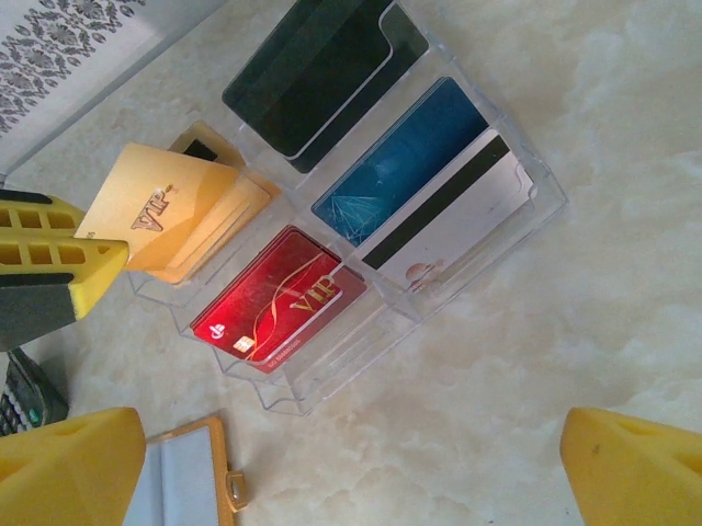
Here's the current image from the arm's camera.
Taking max over x of the image's centre point and the white VIP card @ [484, 185], which would be picked, the centre or the object?
The object.
If a robot used the red card @ [296, 287]'s position as its estimate of where the white VIP card @ [484, 185] is, which way would that estimate be off in the image, left or right?
Left.
